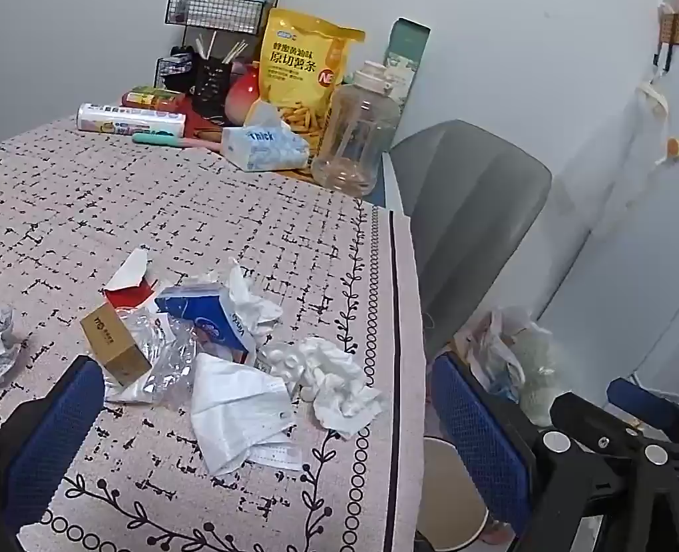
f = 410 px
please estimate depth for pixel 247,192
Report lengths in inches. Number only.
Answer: 23.1
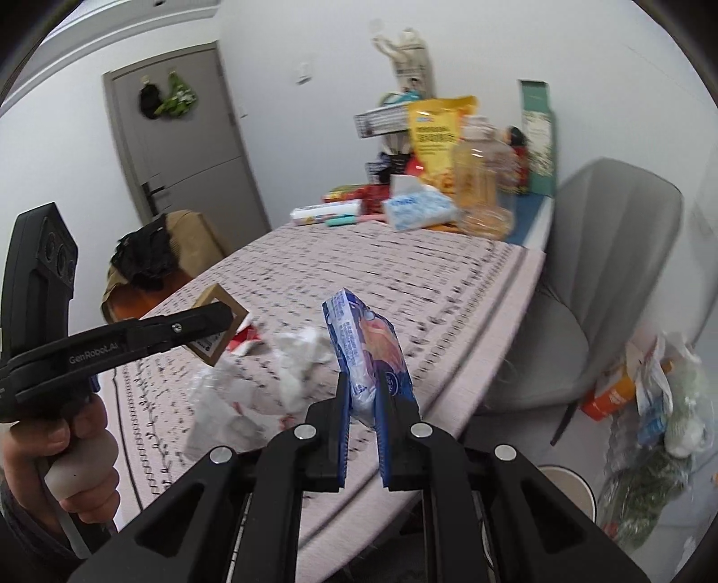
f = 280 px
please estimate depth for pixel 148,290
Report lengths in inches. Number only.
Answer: 28.8
